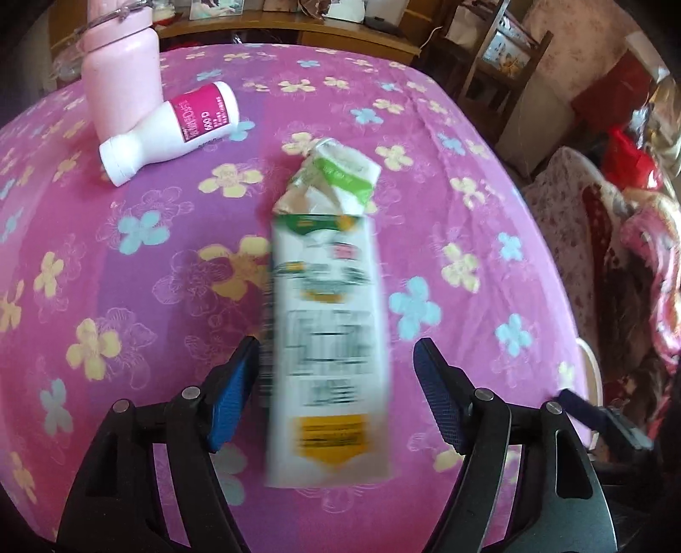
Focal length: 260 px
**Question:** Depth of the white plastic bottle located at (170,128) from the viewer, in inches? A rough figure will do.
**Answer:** 5 in

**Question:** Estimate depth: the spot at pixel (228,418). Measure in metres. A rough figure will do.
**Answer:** 0.07 m

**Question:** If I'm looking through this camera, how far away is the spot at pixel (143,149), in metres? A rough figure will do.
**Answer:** 0.13 m

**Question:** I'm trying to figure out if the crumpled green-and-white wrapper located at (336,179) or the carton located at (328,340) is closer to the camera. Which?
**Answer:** the carton

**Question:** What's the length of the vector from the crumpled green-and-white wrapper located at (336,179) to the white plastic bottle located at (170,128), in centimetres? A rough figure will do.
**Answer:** 12 cm

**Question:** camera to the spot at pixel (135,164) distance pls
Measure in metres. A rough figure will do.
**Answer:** 0.13 m

